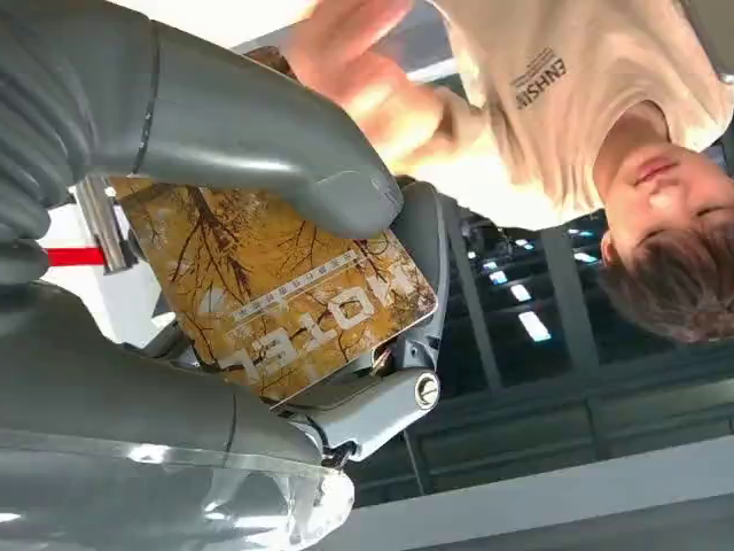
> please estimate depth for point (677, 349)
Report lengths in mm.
3243
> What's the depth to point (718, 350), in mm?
3173
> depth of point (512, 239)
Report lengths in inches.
140.3
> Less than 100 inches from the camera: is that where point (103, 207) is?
yes
